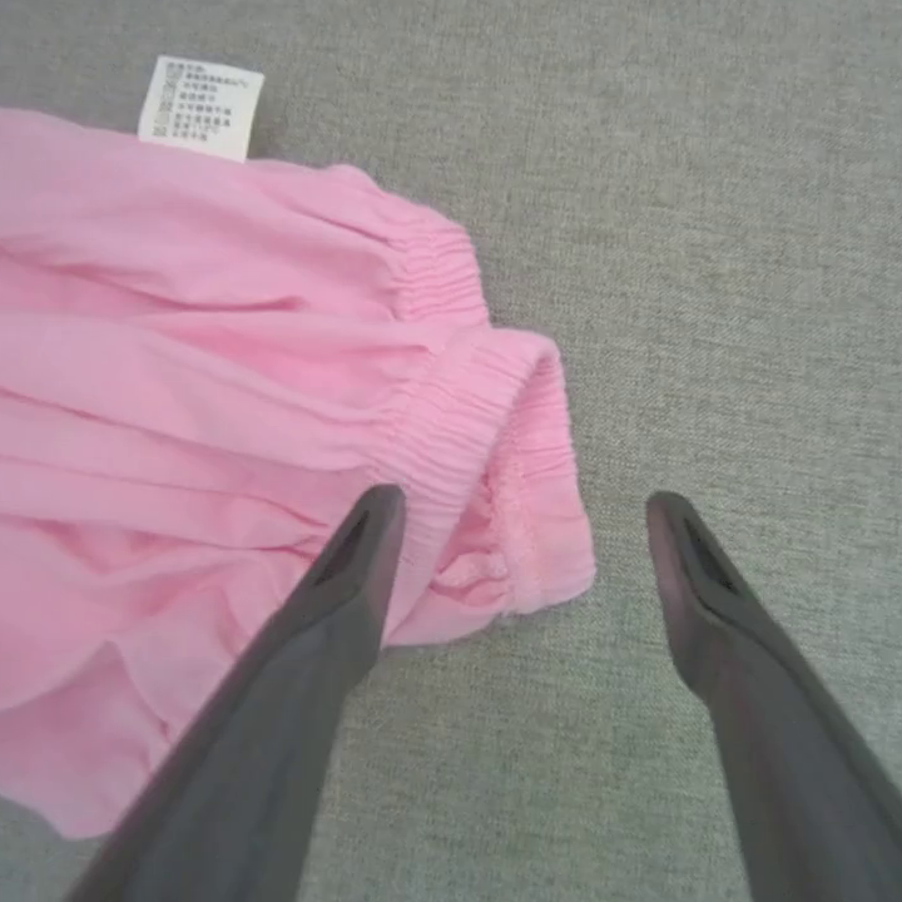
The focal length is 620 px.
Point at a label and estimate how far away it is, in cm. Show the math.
Location: (201, 105)
Edges: (147, 94), (253, 117)
Apparent size = √((253 - 147)² + (117 - 94)²) = 108 px
Real size ≈ 2.6 cm
Depth = focal length · real size / apparent size = 620 · 2.6 / 108 = 14.9 cm
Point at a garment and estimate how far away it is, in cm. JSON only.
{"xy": [15, 440], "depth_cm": 12.9}
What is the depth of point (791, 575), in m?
0.136
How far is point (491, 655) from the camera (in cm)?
13.6
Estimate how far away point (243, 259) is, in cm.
13.4
